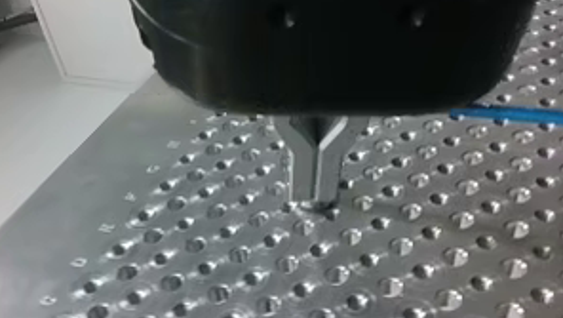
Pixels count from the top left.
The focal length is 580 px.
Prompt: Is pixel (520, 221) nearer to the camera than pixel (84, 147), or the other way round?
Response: Pixel (520, 221)

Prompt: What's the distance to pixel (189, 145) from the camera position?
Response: Approximately 291 millimetres

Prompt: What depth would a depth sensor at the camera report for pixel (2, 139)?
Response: Approximately 1494 millimetres

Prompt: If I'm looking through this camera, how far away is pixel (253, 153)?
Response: Approximately 283 millimetres

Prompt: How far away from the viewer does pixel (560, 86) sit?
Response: Approximately 296 millimetres

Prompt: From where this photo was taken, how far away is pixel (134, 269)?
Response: Approximately 233 millimetres

